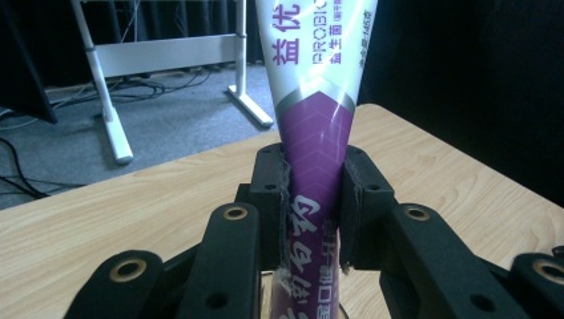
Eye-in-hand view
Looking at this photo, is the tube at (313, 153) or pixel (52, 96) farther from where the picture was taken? Of the tube at (313, 153) and pixel (52, 96), the one sitting further away is pixel (52, 96).
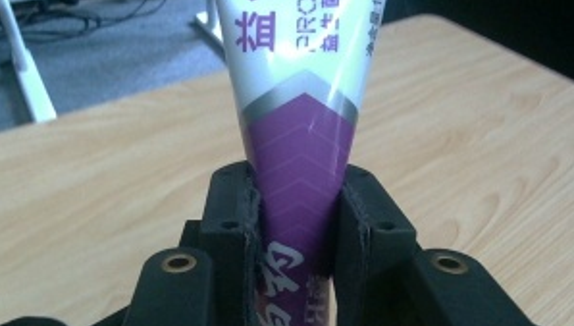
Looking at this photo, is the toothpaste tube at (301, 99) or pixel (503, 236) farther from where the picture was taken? Of the toothpaste tube at (301, 99) and pixel (503, 236), the one sitting further away is pixel (503, 236).
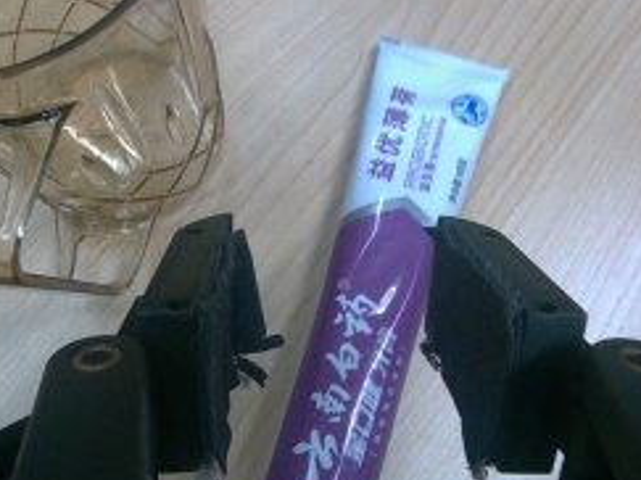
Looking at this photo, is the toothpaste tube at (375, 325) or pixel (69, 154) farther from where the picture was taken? Of the toothpaste tube at (375, 325) and pixel (69, 154), the one sitting further away is the toothpaste tube at (375, 325).
